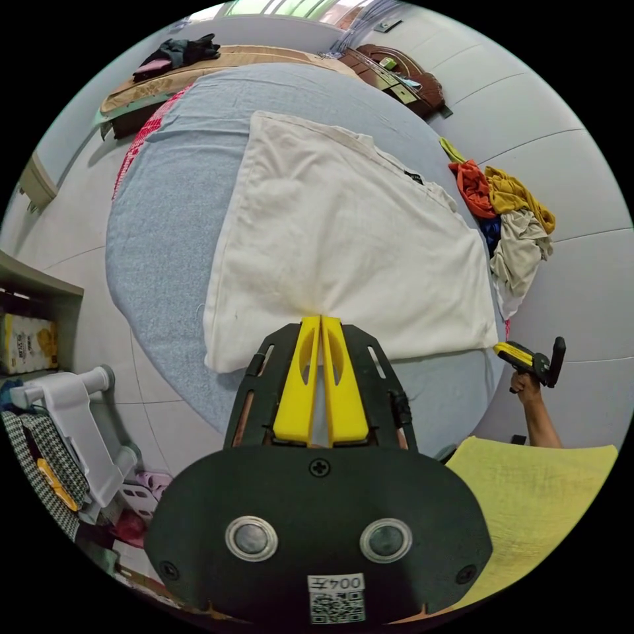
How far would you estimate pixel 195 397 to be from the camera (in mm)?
170

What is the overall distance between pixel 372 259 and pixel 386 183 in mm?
201

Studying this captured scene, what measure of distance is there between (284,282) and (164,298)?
0.453 feet

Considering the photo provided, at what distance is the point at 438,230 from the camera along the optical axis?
374mm

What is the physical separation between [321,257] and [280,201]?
93 millimetres

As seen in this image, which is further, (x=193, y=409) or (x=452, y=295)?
(x=452, y=295)

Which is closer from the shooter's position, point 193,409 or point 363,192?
point 193,409

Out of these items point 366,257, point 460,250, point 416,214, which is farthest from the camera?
point 460,250

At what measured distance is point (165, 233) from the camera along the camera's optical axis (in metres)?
0.161

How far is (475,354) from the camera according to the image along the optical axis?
43.9 centimetres

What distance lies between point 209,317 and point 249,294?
0.149 feet

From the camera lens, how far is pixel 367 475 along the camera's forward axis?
4.4cm

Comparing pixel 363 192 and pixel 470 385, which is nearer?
pixel 363 192

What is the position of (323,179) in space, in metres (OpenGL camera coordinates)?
(0.005, 0.218, -0.234)

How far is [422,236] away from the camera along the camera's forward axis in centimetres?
33.7

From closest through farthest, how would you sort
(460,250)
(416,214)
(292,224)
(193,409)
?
(193,409)
(292,224)
(416,214)
(460,250)

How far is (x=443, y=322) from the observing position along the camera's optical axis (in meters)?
0.340

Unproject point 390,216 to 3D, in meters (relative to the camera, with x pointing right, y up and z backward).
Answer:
(0.129, 0.196, -0.294)

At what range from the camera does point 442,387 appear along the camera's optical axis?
0.351 metres

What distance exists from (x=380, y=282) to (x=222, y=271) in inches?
8.30

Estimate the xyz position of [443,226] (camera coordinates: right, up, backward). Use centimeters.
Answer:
(32.9, 25.7, -39.1)

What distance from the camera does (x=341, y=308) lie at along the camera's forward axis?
0.229 m

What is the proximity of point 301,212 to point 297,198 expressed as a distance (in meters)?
0.024
